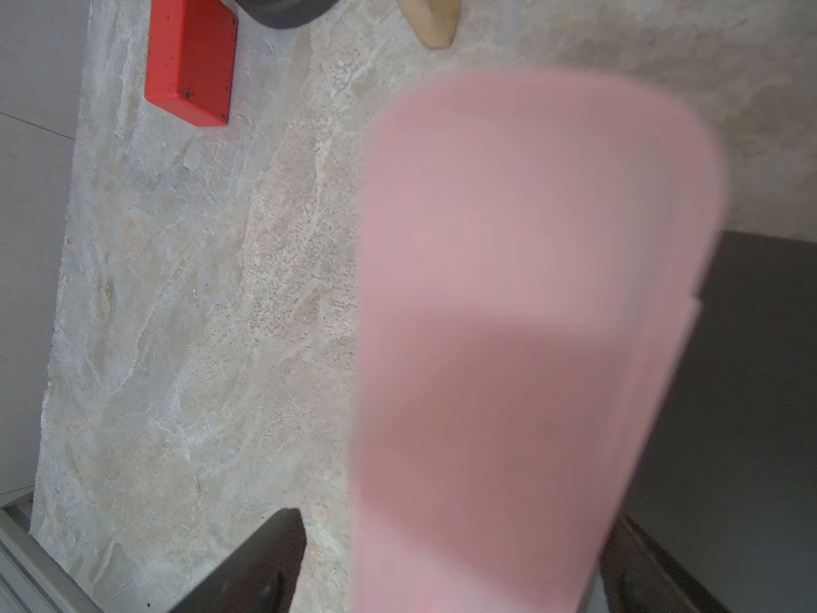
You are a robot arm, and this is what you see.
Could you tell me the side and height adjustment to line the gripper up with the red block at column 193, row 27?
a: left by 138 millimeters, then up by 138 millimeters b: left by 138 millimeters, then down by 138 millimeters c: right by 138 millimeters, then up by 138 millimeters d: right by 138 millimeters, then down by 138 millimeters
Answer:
a
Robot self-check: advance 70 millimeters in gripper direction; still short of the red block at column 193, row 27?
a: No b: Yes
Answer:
b
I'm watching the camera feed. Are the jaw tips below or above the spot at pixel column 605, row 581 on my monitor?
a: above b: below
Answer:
a
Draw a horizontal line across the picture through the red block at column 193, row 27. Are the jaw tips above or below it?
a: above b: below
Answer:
b
